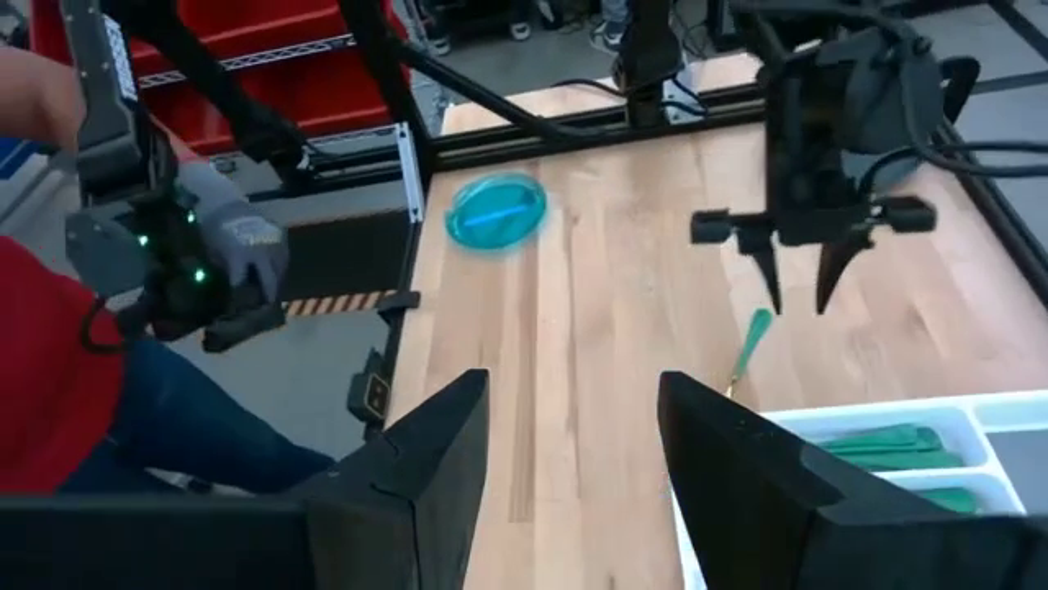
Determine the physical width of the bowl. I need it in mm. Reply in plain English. The bowl measures 153 mm across.
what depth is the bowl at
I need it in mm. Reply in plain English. The bowl appears at a camera distance of 817 mm.
